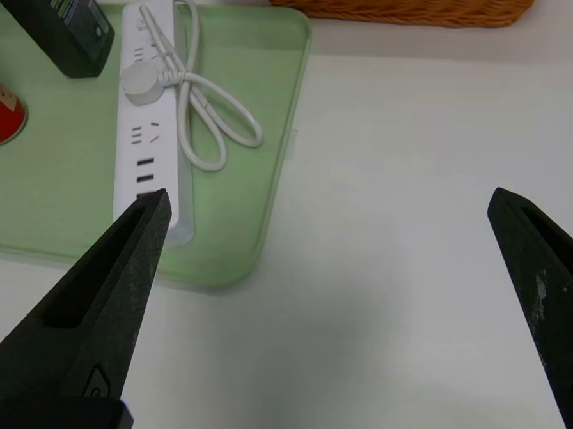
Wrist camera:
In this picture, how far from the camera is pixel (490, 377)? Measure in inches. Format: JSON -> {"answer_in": 9.5}
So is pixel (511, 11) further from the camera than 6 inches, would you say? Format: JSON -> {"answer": true}
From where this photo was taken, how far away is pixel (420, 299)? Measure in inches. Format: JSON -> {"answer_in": 10.4}
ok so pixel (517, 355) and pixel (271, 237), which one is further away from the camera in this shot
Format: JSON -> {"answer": "pixel (271, 237)"}
